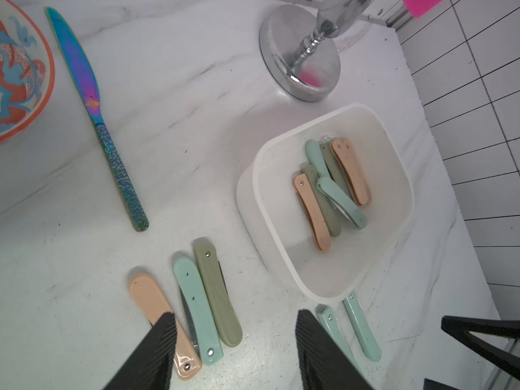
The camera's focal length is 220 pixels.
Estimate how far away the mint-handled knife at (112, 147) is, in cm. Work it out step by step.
Real span ≈ 21.8 cm
Edge pixels: (56, 10), (146, 229)
Span in pixels = √((146 − 56)² + (229 − 10)²) = 237 px
Distance from the camera = focal length × real span ÷ span in pixels = 220 × 21.8 ÷ 237 = 20.2 cm
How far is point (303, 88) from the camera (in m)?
0.33
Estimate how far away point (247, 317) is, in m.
0.24
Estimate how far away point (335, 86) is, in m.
0.36
